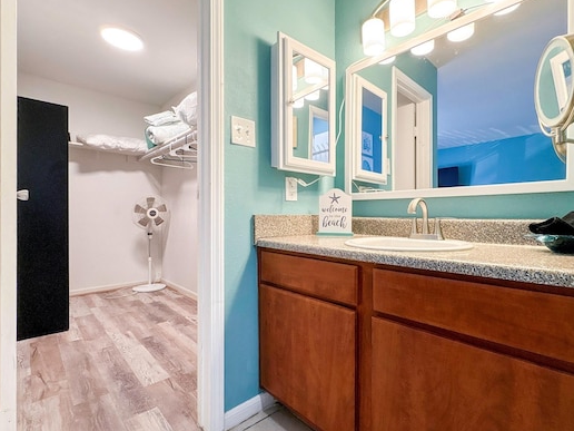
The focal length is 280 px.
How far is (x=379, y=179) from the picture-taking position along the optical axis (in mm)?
1510

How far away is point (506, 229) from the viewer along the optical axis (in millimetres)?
1002

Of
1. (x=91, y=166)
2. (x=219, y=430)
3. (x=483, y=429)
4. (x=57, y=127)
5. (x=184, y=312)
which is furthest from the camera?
(x=91, y=166)

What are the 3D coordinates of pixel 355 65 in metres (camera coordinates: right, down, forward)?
(0.40, -0.86, 1.58)

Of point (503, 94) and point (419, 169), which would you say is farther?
point (419, 169)

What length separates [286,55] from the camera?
4.49 ft

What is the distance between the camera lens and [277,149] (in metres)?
1.35

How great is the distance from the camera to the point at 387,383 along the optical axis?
0.81 meters

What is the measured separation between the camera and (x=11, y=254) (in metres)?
0.87

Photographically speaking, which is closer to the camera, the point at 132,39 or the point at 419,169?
the point at 419,169

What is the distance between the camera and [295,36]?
1.52 metres

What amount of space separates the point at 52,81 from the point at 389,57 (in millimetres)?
3449

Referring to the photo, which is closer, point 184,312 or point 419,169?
point 419,169

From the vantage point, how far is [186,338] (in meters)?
2.17

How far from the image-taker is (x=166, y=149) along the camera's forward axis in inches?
106

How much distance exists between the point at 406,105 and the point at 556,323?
1.17m

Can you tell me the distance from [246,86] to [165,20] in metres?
1.35

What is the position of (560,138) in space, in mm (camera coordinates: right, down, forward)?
(776, -217, 727)

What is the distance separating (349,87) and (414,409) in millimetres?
1561

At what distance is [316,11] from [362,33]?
33 centimetres

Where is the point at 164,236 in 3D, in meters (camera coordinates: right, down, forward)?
(-1.58, 0.28, 3.79)

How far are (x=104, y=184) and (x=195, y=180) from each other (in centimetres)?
117

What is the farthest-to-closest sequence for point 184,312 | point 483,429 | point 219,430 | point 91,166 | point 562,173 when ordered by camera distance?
point 91,166 → point 184,312 → point 219,430 → point 562,173 → point 483,429
